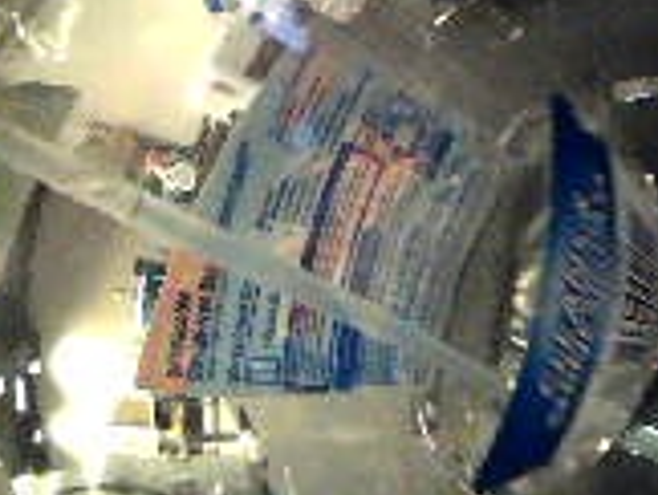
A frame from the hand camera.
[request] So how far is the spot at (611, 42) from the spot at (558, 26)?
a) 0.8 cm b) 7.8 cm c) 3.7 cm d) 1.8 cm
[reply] c
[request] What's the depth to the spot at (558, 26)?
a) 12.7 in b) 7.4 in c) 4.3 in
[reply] c
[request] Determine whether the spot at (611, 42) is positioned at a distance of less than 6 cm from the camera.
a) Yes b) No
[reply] b
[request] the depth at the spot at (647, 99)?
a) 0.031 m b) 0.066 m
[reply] b
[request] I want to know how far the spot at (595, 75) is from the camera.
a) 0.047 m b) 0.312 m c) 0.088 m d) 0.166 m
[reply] c
